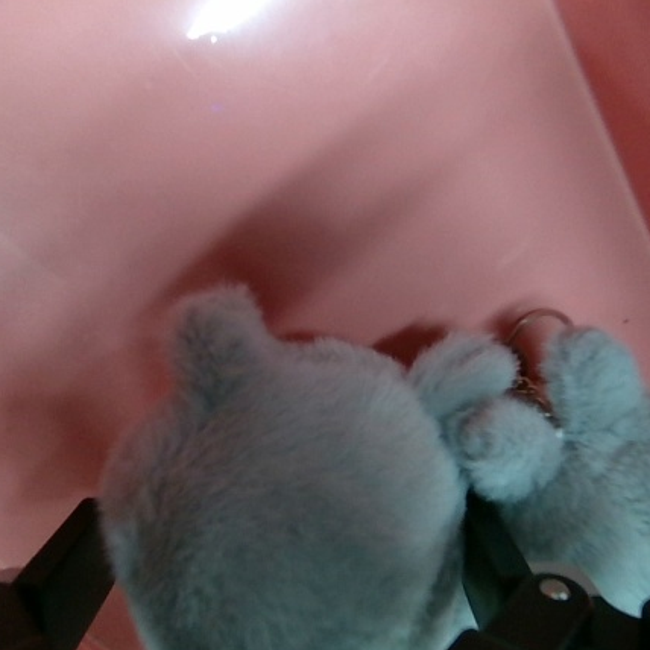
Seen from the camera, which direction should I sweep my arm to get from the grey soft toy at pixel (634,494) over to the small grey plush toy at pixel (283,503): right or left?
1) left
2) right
1
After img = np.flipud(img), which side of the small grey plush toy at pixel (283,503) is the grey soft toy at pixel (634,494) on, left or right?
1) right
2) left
1
